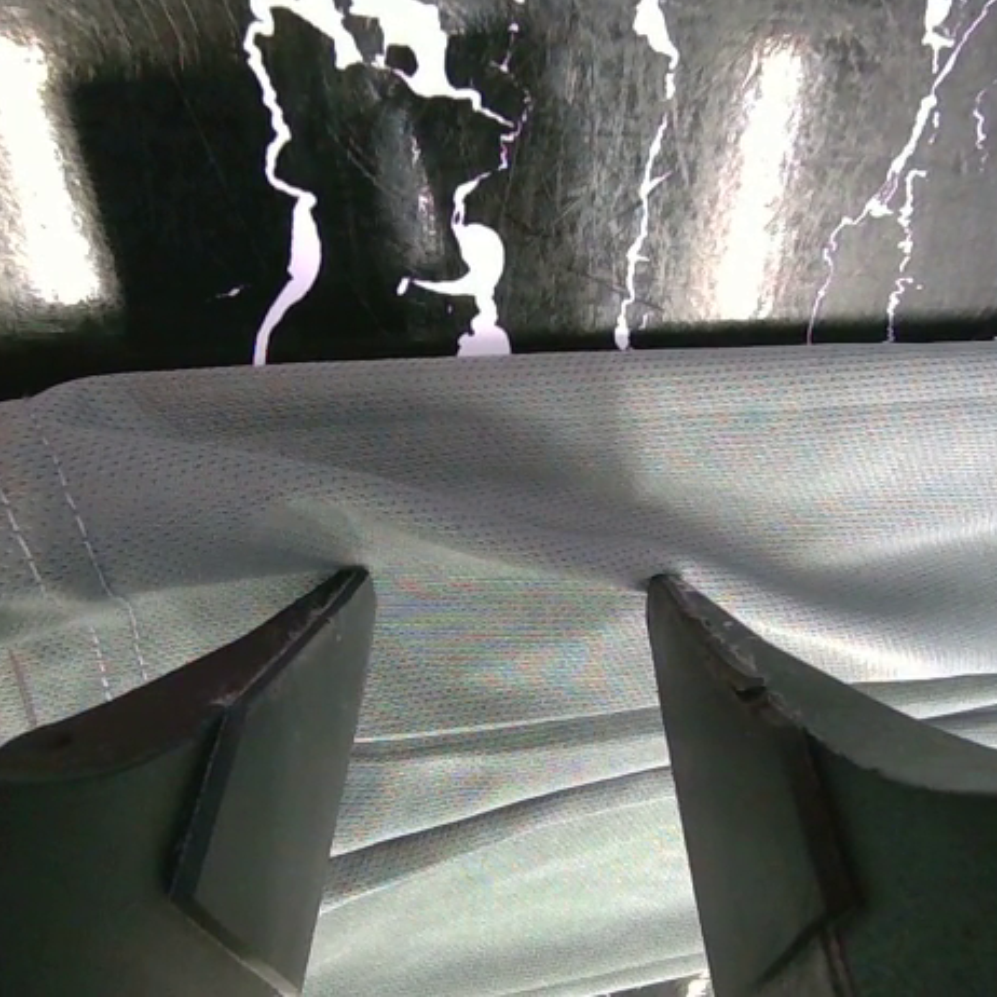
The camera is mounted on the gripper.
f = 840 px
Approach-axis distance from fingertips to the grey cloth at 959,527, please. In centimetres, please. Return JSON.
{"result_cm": 1.8}
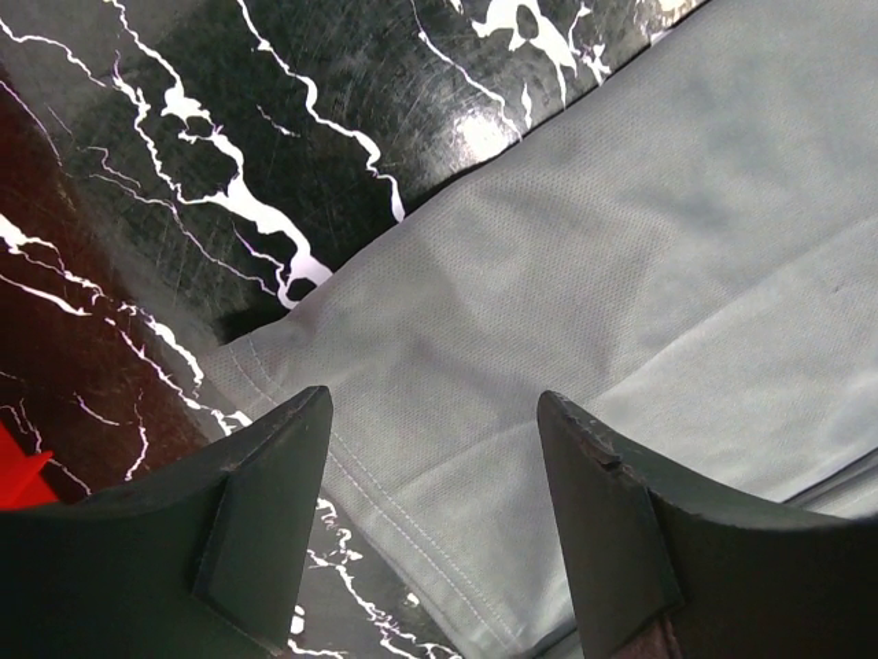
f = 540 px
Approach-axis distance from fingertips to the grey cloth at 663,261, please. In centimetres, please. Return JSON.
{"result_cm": 6.1}
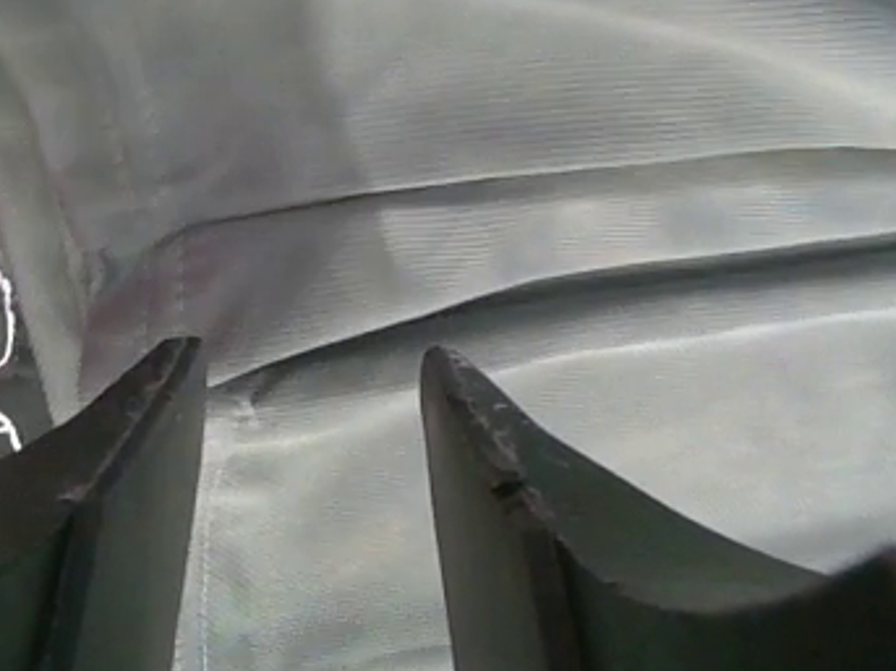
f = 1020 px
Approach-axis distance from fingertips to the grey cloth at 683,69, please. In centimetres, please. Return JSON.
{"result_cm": 5.3}
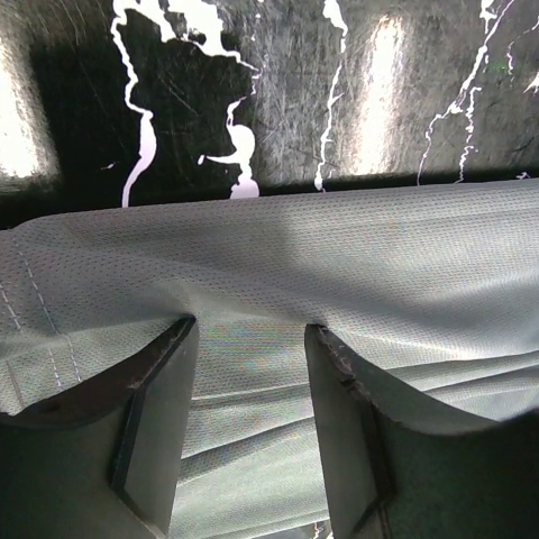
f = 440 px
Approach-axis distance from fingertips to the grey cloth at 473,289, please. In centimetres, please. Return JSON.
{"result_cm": 1.9}
